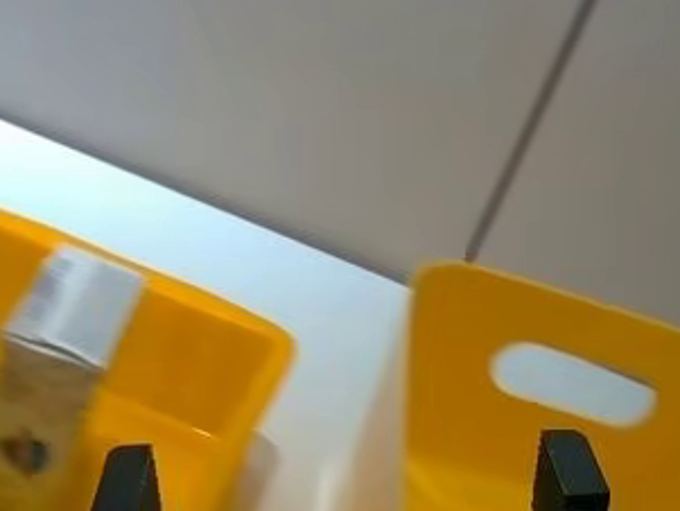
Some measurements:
Am I right that the surface at <425, 455> is closer to the camera than the surface at <369, 215>, or not? Yes
how far away is the surface at <608, 186> from the camera in this shot
(Unit: cm) Approximately 52.8 cm
Estimate the distance between the camera and the surface at <197, 82>. (Unit: cm) Approximately 58.2 cm
Depth of the surface at <44, 148> from the viewer? (Unit: cm) Approximately 60.3 cm
Depth of the surface at <439, 227> from the viewer? (Unit: cm) Approximately 57.3 cm
the depth at the surface at <80, 195>? (Unit: cm) Approximately 56.1 cm
